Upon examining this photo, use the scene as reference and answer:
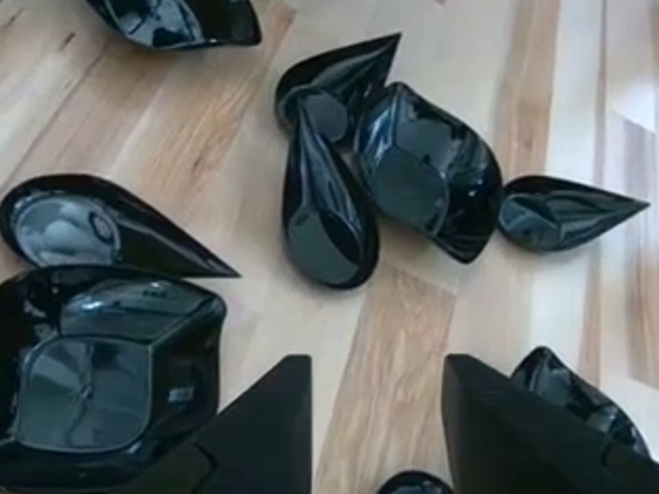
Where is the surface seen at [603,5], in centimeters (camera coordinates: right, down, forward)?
(22.4, -19.7, 56.0)

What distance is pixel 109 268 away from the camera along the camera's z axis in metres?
0.249

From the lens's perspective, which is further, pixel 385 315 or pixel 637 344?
pixel 637 344

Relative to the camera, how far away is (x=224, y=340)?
0.924 ft

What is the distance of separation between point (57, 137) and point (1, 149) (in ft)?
0.081

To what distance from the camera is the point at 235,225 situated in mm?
315

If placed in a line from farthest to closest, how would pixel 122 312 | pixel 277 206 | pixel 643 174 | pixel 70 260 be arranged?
pixel 643 174
pixel 277 206
pixel 70 260
pixel 122 312

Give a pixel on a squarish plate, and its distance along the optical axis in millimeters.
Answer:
(76, 375), 226 millimeters

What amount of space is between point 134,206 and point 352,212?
10.3 centimetres

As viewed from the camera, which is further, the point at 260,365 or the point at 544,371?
the point at 544,371

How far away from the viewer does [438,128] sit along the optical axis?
0.365 metres

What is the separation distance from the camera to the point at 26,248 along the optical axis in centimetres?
26.2

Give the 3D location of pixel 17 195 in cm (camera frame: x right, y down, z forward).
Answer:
(-12.5, -2.0, 27.1)

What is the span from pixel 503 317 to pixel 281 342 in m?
0.122

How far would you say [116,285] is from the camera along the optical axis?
9.61 inches

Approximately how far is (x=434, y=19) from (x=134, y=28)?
21.3 cm

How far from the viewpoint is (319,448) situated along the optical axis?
27.2 cm

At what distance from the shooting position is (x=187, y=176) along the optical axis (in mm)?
319
